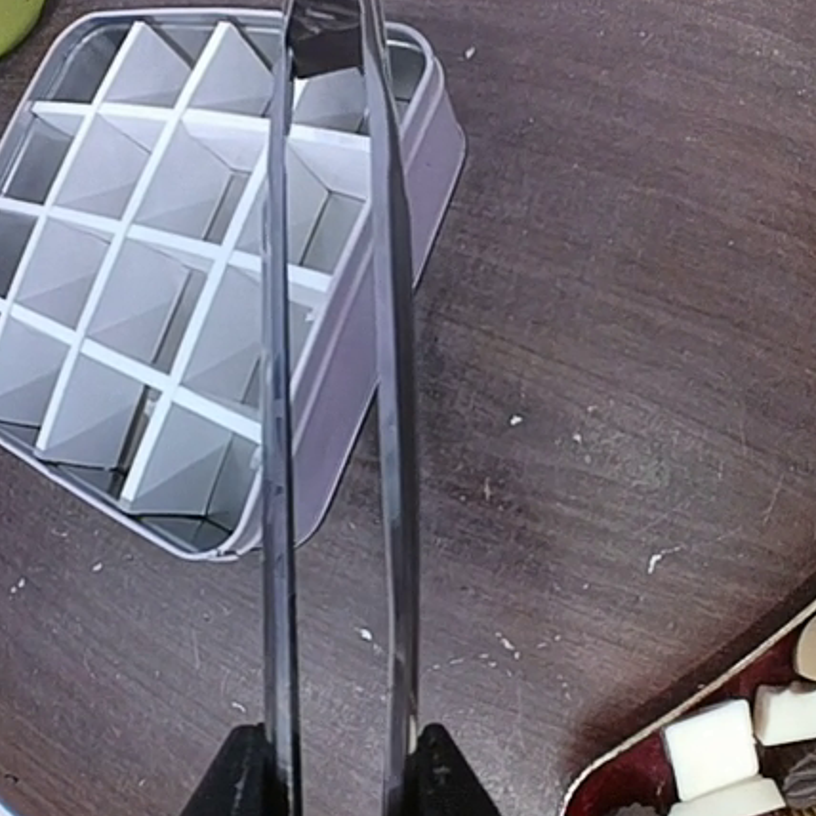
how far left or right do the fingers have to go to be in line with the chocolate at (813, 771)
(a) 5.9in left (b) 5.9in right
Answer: b
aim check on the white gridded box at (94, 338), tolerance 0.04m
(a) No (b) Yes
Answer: a
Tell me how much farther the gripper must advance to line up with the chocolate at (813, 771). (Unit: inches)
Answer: 0.8in.
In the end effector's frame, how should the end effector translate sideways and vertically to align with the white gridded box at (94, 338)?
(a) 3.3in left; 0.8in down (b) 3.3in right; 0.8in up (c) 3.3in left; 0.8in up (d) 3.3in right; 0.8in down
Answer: c
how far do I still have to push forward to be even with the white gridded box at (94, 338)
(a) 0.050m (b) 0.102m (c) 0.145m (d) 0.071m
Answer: c
